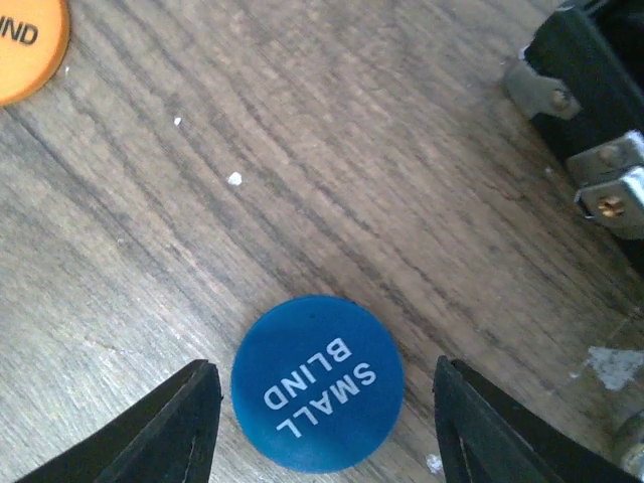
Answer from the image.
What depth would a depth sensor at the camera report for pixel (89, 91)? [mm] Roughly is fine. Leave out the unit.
116
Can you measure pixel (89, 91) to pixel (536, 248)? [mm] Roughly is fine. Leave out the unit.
140
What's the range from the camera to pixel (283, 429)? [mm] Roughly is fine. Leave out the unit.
100
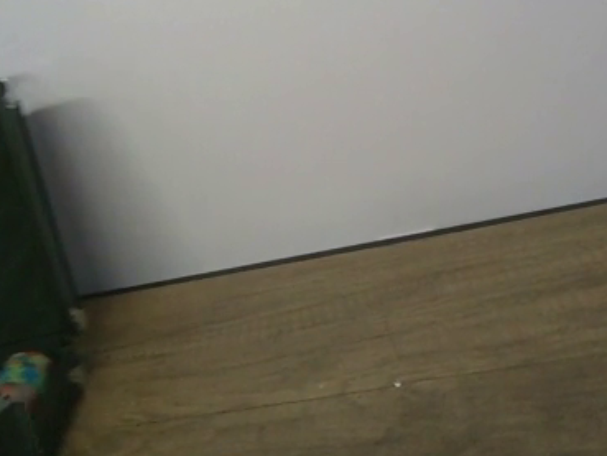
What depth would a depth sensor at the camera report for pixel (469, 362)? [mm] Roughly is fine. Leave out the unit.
408
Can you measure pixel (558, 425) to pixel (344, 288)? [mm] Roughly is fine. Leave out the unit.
205
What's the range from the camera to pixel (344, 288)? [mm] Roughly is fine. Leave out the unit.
515
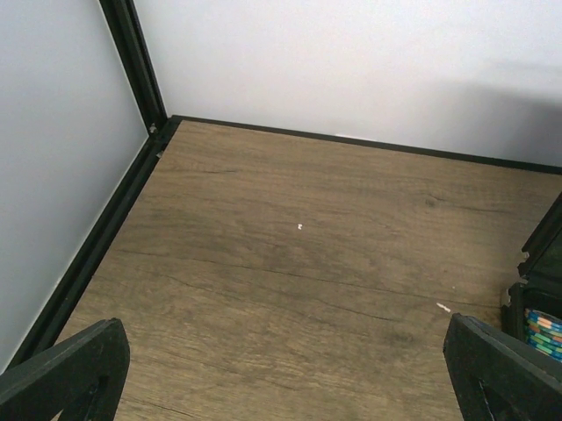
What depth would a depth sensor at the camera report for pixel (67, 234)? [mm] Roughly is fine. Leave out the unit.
424
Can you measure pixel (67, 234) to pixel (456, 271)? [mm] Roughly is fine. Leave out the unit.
470
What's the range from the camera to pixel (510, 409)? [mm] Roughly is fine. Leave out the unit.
79
